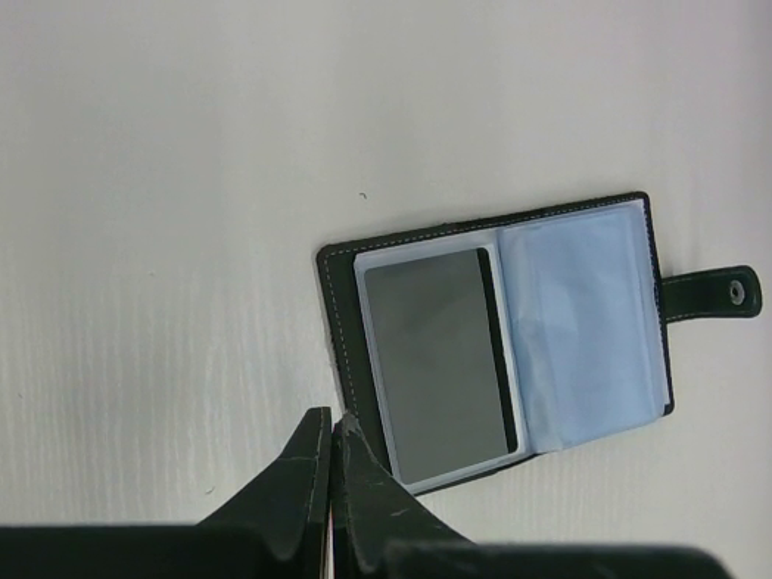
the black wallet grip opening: 4 in.
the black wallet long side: 7 in.
